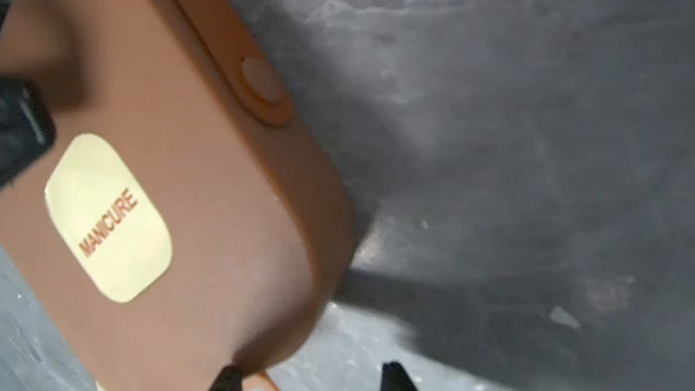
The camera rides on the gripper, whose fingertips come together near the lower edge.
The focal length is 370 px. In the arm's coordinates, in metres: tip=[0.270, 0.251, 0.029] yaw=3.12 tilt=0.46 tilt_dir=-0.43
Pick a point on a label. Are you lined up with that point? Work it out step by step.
Label: at (107, 220)
Going straight down, the gripper lands at: (325, 335)
Error right in the image: about -0.053 m
Error up in the image: about 0.036 m
Image right, in the arm's axes = (cos(yaw), sin(yaw)) = (cos(3.12), sin(3.12)) = (-1.000, 0.022)
Image up, in the arm's axes = (-sin(yaw), cos(yaw)) = (-0.022, -1.000)
Move = error right * image right + error up * image up = -0.053 * (-1.000, 0.022) + 0.036 * (-0.022, -1.000) = (0.052, -0.037) m
Goal = tip + move = (0.270, 0.251) + (0.052, -0.037) = (0.322, 0.214) m
Distance to move = sqrt(0.052^2 + (-0.037)^2) = 0.064 m
Lined up (within 0.02 m)? 0.064 >= 0.02, so no
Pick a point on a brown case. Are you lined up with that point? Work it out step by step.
Brown case: at (137, 50)
Going straight down, the gripper lands at: (325, 335)
Error right in the image: about -0.037 m
Error up in the image: about 0.076 m
Image right, in the arm's axes = (cos(yaw), sin(yaw)) = (cos(3.12), sin(3.12)) = (-1.000, 0.022)
Image up, in the arm's axes = (-sin(yaw), cos(yaw)) = (-0.022, -1.000)
Move = error right * image right + error up * image up = -0.037 * (-1.000, 0.022) + 0.076 * (-0.022, -1.000) = (0.035, -0.077) m
Goal = tip + move = (0.270, 0.251) + (0.035, -0.077) = (0.305, 0.174) m
Distance to move = sqrt(0.035^2 + (-0.077)^2) = 0.085 m
Lined up (within 0.02 m)? 0.085 >= 0.02, so no
